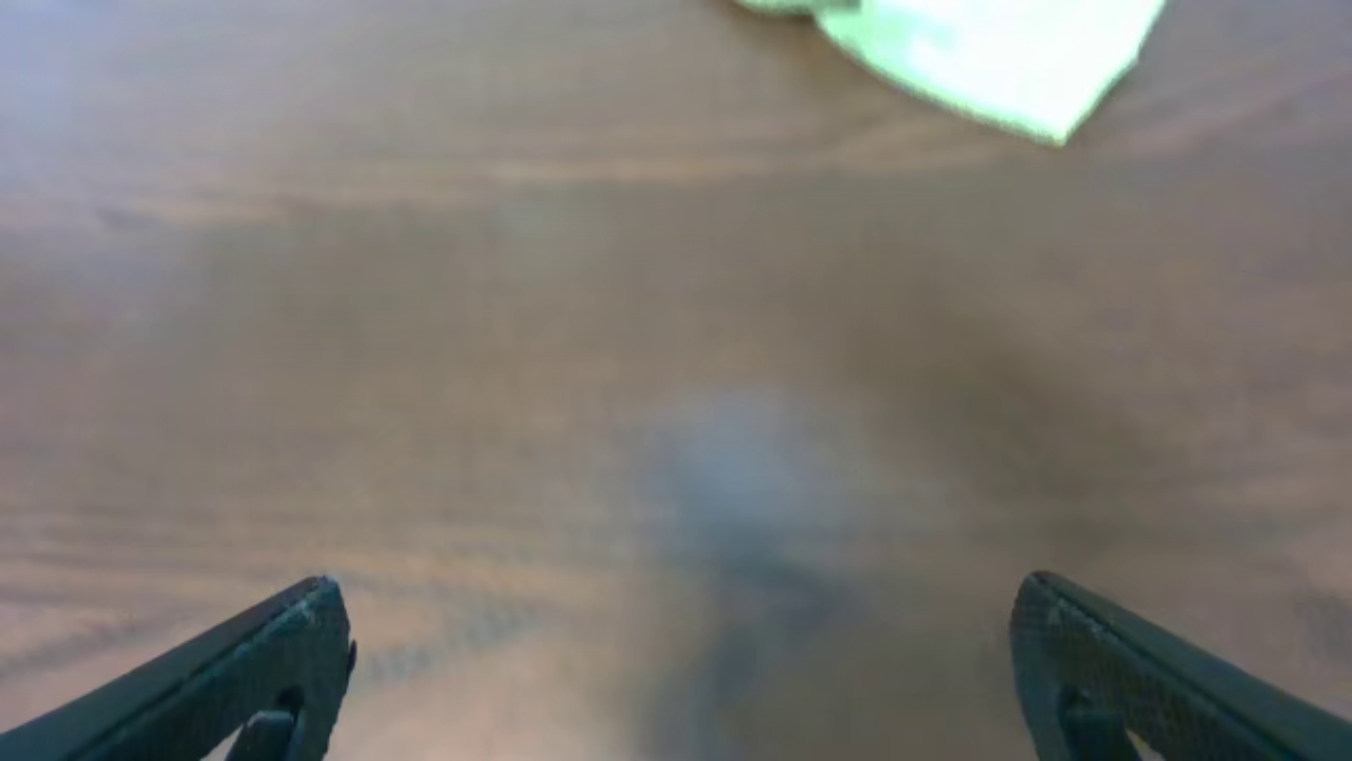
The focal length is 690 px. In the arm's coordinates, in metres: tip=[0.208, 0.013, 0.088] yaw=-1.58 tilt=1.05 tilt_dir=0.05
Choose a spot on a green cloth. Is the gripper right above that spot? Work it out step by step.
Green cloth: pixel (1021, 62)
Where the gripper would land: (713, 736)
Offset right in the picture ≈ 0.144 m
Offset up in the picture ≈ 0.256 m
Picture right, in the arm's axes = (cos(yaw), sin(yaw)) = (cos(-1.58), sin(-1.58)) = (-0.009, -1.000)
Picture up, in the arm's axes = (-sin(yaw), cos(yaw)) = (1.000, -0.009)
Move = offset right × picture right + offset up × picture up = 0.144 × (-0.009, -1.000) + 0.256 × (1.000, -0.009) = (0.255, -0.146) m
Goal = tip + move = (0.208, 0.013) + (0.255, -0.146) = (0.463, -0.133) m
Distance to move = √(0.255² + (-0.146)²) = 0.294 m
Lined up (within 0.02 m)? 0.294 ≥ 0.02, so no
